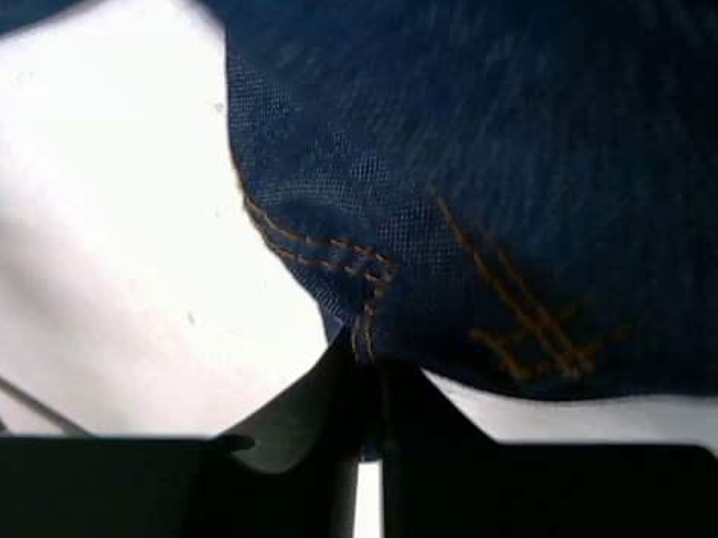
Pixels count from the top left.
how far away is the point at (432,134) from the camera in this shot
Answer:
approximately 12.0 cm
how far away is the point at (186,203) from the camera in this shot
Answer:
approximately 21.4 cm
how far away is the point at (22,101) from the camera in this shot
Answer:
approximately 24.4 cm
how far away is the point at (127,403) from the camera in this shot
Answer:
approximately 40.5 cm
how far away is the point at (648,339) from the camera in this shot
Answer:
approximately 11.6 cm
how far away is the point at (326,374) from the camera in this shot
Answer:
approximately 10.6 cm
